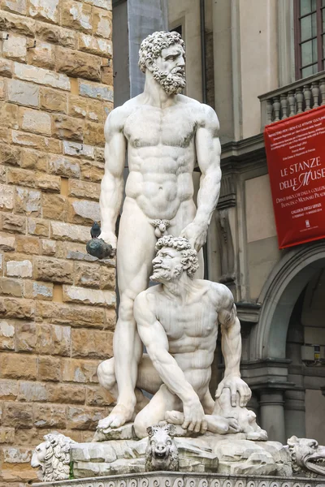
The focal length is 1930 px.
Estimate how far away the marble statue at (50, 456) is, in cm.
1206.4
